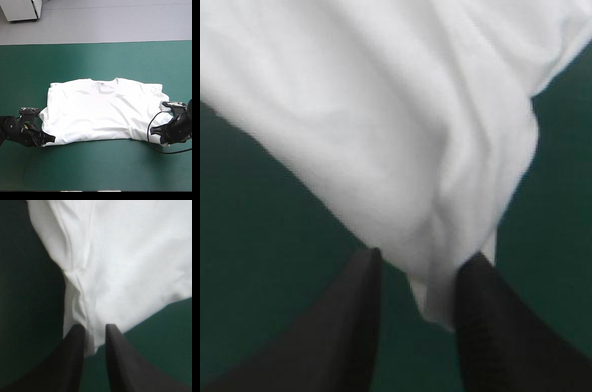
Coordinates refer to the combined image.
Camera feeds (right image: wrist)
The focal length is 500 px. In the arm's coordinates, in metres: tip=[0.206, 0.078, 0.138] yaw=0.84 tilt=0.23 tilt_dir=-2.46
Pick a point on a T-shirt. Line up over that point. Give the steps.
T-shirt: pixel (344, 89)
Where the gripper would land: (454, 189)
Error right in the picture ≈ -0.033 m
Error up in the picture ≈ 0.039 m
Picture right, in the arm's axes = (cos(yaw), sin(yaw)) = (cos(0.84), sin(0.84)) = (0.667, 0.745)
Picture up, in the arm's axes = (-sin(yaw), cos(yaw)) = (-0.745, 0.667)
Move = error right × picture right + error up × picture up = -0.033 × (0.667, 0.745) + 0.039 × (-0.745, 0.667) = (-0.051, 0.001) m
Goal = tip + move = (0.206, 0.078) + (-0.051, 0.001) = (0.155, 0.079) m
Length of the move = √((-0.051)² + 0.001²) = 0.051 m
Already lined up (within 0.02 m)? 0.051 ≥ 0.02, so no
